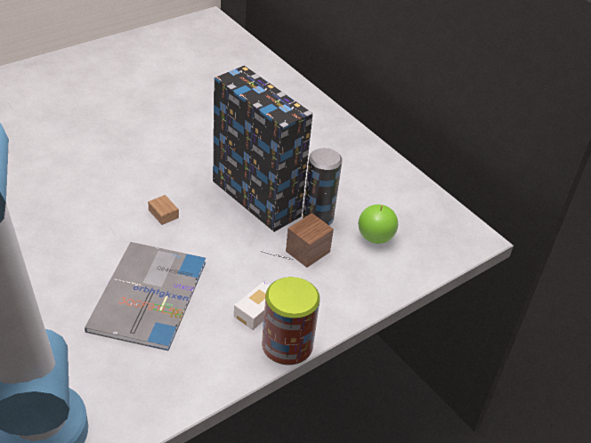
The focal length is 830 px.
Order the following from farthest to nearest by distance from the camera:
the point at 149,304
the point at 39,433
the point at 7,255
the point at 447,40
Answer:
the point at 447,40, the point at 149,304, the point at 39,433, the point at 7,255

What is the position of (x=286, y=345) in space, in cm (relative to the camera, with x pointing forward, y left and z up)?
(113.4, 1.3, -16.9)

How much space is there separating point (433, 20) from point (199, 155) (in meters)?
0.483

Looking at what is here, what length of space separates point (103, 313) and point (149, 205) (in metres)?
0.234

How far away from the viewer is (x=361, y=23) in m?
1.647

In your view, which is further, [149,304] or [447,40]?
[447,40]

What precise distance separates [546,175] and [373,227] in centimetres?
32.2

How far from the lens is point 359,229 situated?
4.430 ft

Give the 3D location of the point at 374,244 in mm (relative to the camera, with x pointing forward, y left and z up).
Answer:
(1361, -129, -37)

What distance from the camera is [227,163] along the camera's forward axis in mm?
1380

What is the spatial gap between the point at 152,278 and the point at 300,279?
0.816 feet

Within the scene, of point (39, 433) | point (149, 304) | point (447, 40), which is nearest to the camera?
point (39, 433)

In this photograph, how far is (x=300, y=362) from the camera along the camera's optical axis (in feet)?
3.829

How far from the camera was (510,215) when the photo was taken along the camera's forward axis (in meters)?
1.504

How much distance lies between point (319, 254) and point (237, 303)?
17.5cm

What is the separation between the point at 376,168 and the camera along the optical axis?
4.943 feet

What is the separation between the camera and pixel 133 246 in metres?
1.299

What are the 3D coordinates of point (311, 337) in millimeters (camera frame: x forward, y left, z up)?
(1148, -23, -161)

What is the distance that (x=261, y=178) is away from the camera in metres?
1.322

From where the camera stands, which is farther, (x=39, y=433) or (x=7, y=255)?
(x=39, y=433)

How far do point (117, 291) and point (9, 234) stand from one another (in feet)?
1.414

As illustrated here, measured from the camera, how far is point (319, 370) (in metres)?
1.946
